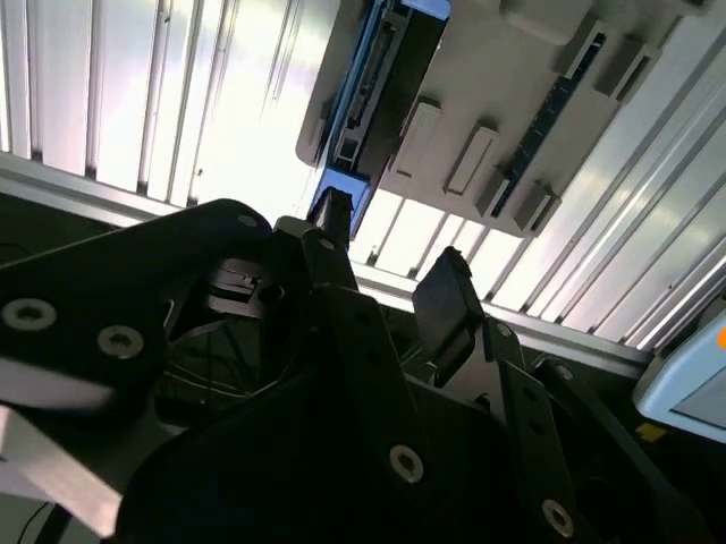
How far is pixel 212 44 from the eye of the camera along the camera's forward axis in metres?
0.304

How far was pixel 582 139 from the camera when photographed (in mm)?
336

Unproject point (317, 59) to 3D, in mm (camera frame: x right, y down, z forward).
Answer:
(-31, -145, 310)

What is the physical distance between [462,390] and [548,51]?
277 millimetres

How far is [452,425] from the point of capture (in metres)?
0.086

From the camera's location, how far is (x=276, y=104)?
326 mm

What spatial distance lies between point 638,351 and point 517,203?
239mm

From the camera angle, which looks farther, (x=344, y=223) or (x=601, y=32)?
(x=601, y=32)

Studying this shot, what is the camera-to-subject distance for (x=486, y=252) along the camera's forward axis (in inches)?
15.68

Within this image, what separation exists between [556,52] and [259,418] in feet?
1.056

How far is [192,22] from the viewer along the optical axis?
296 millimetres

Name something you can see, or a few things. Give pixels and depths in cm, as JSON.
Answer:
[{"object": "disk", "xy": [381, 69], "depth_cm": 16.9}]

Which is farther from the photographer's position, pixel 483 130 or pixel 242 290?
pixel 483 130

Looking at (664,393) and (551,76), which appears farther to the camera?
(664,393)

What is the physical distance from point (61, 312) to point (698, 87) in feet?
1.342

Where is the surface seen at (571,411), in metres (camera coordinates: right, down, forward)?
(0.051, 0.035, 0.109)

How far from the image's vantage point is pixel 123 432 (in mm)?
65

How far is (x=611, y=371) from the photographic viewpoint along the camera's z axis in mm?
480
